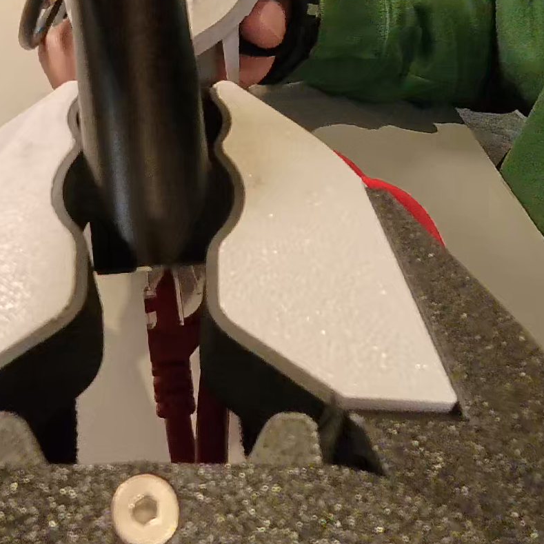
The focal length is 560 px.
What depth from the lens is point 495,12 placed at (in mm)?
378

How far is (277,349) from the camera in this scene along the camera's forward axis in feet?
0.243

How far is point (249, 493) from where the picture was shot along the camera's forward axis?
58 millimetres

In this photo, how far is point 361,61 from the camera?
355 mm

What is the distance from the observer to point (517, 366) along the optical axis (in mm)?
79

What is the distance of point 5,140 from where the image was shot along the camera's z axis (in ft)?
0.305

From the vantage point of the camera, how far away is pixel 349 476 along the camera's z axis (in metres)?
0.061

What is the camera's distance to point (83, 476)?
0.182 feet
